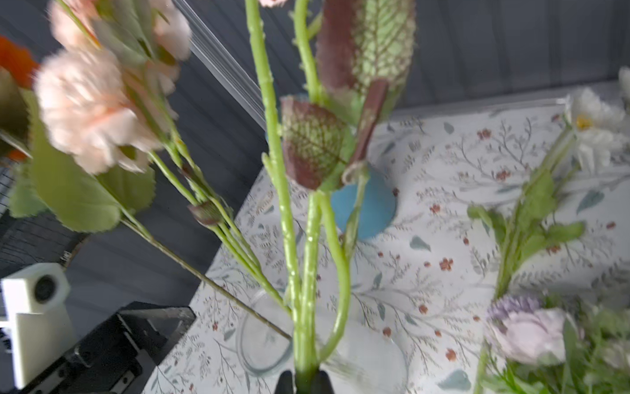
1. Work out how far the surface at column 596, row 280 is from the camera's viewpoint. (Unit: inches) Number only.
11.4
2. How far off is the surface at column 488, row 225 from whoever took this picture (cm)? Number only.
37.6
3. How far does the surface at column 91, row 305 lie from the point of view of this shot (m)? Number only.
0.579
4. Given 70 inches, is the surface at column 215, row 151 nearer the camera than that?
yes
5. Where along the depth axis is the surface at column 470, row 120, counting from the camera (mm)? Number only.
475
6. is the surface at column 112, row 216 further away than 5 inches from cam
yes
